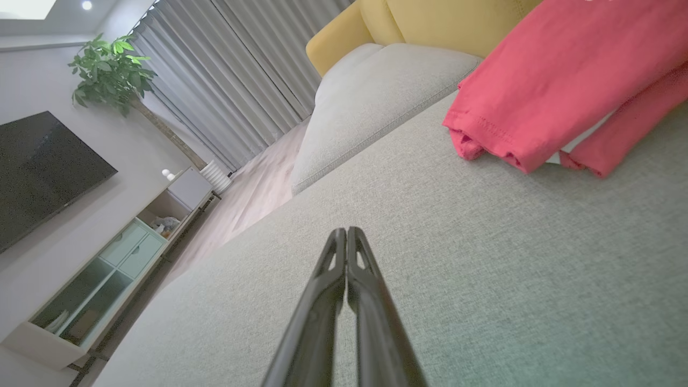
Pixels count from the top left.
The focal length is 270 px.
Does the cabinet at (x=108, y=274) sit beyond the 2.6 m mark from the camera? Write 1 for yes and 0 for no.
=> 0
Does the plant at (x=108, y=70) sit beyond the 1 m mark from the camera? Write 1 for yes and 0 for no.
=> 1
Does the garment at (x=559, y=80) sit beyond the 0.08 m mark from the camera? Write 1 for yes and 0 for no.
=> 1
